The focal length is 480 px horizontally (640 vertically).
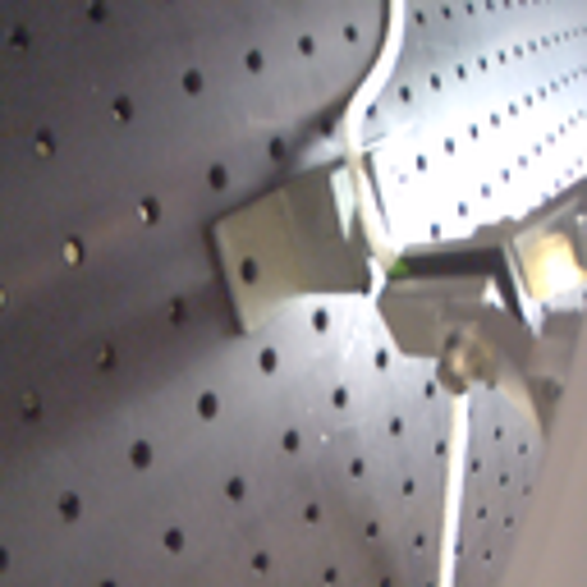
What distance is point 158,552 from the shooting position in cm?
14.4

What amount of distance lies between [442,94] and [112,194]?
16.1cm

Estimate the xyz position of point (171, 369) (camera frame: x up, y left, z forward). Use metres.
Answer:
(-0.017, 0.039, 0.147)

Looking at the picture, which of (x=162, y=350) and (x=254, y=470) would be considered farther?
(x=254, y=470)

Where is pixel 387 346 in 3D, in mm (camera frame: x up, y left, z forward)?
(-16, -38, 201)

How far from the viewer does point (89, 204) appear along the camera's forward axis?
130 mm

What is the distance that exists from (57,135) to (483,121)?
0.211m

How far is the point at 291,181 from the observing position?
0.560 ft

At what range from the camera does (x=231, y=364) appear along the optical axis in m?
0.159

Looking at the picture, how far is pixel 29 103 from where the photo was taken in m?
0.118

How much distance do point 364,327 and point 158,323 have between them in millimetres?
85

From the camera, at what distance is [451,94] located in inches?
8.88

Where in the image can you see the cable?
(382, 71)

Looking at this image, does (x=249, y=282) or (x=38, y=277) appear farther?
(x=249, y=282)

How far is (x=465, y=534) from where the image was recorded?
0.243 m

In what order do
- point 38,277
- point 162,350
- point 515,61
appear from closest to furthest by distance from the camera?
point 38,277
point 162,350
point 515,61

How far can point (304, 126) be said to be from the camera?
6.84 inches

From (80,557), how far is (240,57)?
0.438 ft
